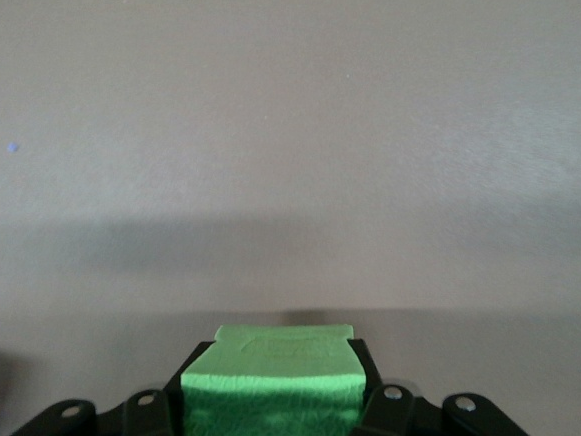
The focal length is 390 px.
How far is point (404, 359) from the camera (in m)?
0.214
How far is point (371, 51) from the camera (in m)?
0.211
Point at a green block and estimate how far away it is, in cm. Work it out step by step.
Position in the image: (277, 389)
Edges: (182, 388), (364, 388)
Size in pixels = 364 − 182 = 182 px
Real size ≈ 5.6 cm
Distance = focal length × real size ÷ size in pixels = 390 × 5.6 ÷ 182 = 12.0 cm
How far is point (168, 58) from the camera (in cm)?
22.3
